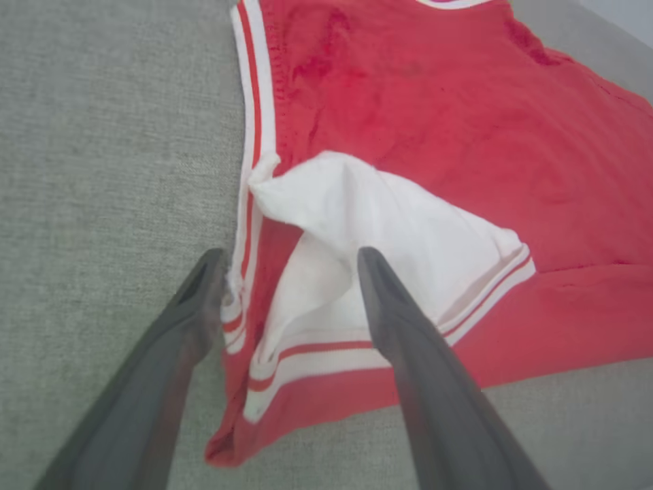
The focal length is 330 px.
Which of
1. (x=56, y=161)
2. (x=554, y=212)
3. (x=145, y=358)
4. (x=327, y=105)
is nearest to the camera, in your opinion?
(x=145, y=358)

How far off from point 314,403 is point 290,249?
0.063 meters

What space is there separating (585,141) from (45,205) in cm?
32.7

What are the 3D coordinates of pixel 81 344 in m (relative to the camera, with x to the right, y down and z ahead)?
(-0.086, 0.035, 0.112)

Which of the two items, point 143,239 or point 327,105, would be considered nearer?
point 143,239

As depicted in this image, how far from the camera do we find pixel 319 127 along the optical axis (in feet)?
0.540

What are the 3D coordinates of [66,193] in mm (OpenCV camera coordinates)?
(-100, -20, 120)

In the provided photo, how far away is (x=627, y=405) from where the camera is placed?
0.220 metres

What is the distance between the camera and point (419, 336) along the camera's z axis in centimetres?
7.5

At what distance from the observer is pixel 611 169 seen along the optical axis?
0.252 m

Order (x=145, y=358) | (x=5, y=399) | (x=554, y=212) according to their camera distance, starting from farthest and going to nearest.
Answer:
(x=554, y=212)
(x=5, y=399)
(x=145, y=358)

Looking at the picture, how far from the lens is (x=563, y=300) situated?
204 mm

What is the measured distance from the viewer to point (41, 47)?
13.0 cm

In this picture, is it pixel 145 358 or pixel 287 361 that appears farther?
pixel 287 361

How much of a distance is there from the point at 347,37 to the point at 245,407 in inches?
7.55

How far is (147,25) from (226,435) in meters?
0.186

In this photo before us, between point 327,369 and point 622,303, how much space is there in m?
0.211

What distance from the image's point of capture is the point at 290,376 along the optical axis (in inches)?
5.18

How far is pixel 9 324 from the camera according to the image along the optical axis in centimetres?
10.5

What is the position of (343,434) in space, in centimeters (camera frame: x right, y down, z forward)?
(0.7, 7.9, 14.2)

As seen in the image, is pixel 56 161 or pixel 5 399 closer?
pixel 5 399

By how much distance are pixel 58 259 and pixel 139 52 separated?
10.1 centimetres

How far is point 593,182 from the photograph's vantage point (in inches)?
9.39
